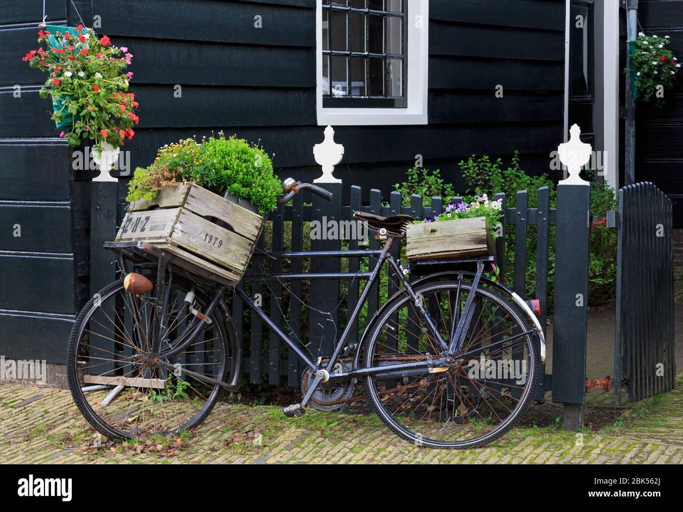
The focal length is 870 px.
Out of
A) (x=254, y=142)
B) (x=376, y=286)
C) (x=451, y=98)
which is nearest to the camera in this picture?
(x=376, y=286)

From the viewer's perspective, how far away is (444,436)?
14.5 feet

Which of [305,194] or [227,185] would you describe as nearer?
[227,185]

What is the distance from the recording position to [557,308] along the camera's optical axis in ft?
14.8

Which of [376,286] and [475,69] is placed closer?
[376,286]

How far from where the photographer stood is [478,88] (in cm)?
811

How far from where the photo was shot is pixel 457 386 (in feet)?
15.1

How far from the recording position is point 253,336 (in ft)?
16.2

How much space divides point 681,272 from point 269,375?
645cm

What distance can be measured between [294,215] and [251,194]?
1.69ft

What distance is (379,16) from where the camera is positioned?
7267 mm

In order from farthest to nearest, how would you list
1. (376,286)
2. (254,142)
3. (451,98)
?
1. (451,98)
2. (254,142)
3. (376,286)

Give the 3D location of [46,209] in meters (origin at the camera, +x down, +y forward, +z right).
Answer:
(-0.28, 5.17, -1.75)

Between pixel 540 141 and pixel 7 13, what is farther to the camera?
pixel 540 141

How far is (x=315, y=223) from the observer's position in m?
4.83

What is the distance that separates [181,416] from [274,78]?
2.70m

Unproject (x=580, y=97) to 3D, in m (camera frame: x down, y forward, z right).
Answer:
(-1.90, 10.46, 2.87)

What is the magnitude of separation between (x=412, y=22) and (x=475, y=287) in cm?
383

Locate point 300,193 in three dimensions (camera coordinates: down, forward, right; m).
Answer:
(-0.36, 4.93, -0.23)

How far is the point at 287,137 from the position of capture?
21.2 ft

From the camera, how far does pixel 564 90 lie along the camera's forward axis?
9210mm

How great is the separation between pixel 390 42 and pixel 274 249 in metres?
3.20

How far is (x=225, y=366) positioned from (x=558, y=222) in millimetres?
1865
